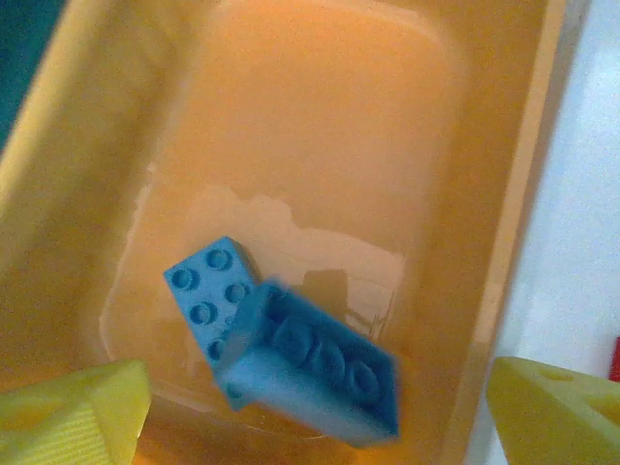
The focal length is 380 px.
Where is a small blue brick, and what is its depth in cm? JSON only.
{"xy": [209, 283], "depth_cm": 15.3}
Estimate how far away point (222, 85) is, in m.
0.189
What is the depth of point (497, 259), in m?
0.109
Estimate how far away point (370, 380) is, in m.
0.124
